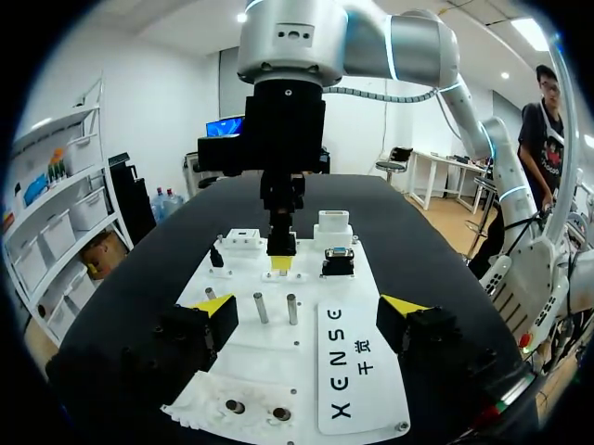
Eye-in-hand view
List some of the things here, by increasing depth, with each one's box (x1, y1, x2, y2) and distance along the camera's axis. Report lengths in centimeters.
1. yellow block: [381, 294, 429, 316], 8.1 cm
2. yellow block: [189, 294, 233, 318], 8.2 cm
3. metal peg: [287, 294, 298, 325], 16.2 cm
4. metal peg: [253, 292, 268, 324], 16.4 cm
5. white socket block: [318, 210, 349, 233], 28.5 cm
6. water bottle: [150, 187, 165, 223], 154.7 cm
7. computer monitor: [206, 117, 244, 137], 251.1 cm

